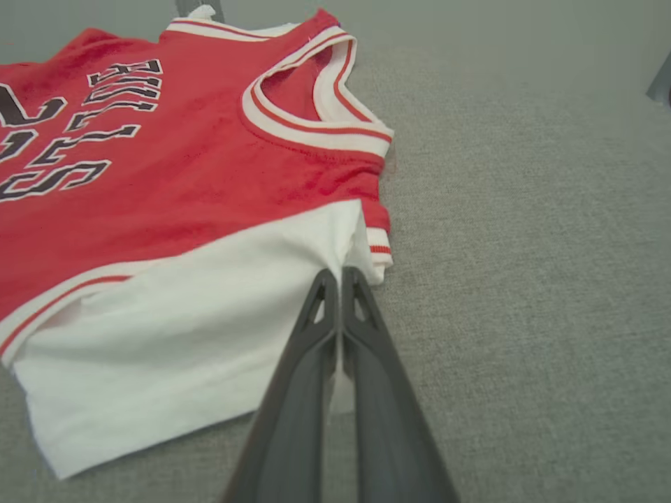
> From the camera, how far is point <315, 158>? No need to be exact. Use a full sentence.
Measured from the camera, point <315, 158> is 17cm away.
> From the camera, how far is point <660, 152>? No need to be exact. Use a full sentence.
Measured from the camera, point <660, 152> is 20cm away.
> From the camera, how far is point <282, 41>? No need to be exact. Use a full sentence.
Measured from the camera, point <282, 41> is 27cm away.
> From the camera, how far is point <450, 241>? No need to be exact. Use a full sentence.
Measured from the camera, point <450, 241> is 16cm away.
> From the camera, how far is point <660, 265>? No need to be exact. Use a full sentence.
Measured from the camera, point <660, 265> is 15cm away.
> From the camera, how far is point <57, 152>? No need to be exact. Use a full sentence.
Measured from the camera, point <57, 152> is 19cm away.
